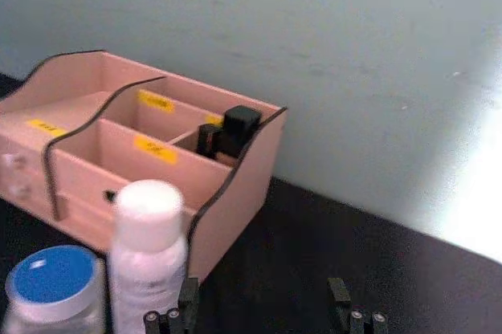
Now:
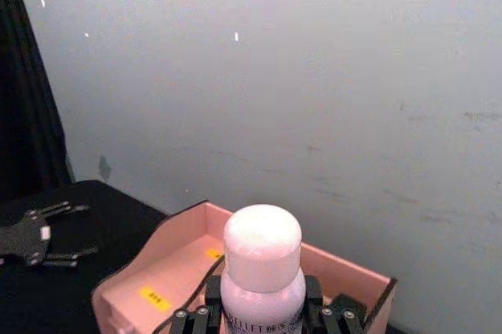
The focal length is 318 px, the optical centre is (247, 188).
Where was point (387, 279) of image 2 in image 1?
[278, 108]
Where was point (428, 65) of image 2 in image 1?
out of view
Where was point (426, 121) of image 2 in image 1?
out of view
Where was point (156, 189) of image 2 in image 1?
[36, 60]
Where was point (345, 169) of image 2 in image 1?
[247, 24]
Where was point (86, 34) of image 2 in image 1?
out of view
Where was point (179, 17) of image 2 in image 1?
out of view
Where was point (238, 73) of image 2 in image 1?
out of view
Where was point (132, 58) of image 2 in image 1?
out of view
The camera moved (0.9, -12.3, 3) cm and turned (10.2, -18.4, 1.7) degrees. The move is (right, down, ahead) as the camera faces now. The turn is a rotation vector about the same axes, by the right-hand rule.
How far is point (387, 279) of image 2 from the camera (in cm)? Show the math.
In image 1: (278, 108)
Lens distortion: small
Without the rotation = (278, 108) rotated by (-10.2, 18.4, -1.7) degrees = (384, 160)
Shift in y = 160 - 279 = -119 px
Pixels from centre = 160 - 188 = -28 px
Depth = (focal length * move down - pixels from centre * move ahead) / shift = (318 * (-12.3) - (-28) * 3) / (-119) = (-3911.4 - (-84)) / (-119) = -3827.4 / (-119) = 32.2 cm
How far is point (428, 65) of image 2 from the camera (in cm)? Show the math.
In image 1: out of view, so can't triangulate
Estimated depth ≈ 31.5 cm
